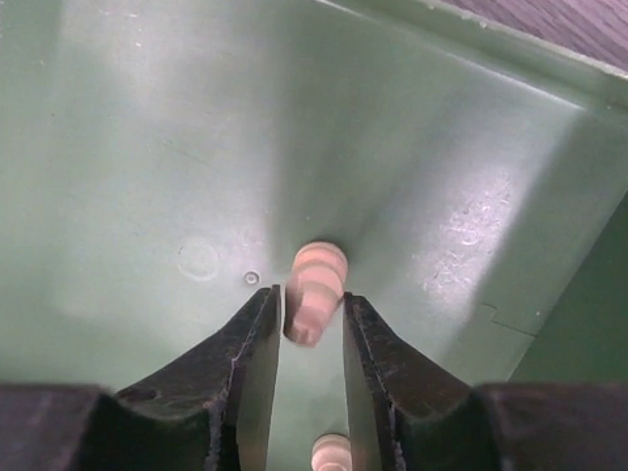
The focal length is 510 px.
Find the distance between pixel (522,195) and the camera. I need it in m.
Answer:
Approximately 0.152 m.
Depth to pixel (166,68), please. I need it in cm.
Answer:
Approximately 14.6 cm.
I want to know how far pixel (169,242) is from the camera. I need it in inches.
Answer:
Approximately 6.5 in.
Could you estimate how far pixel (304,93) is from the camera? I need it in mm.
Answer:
Approximately 146 mm.
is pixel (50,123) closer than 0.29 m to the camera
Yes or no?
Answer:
Yes.
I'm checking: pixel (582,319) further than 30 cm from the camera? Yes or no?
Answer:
No.
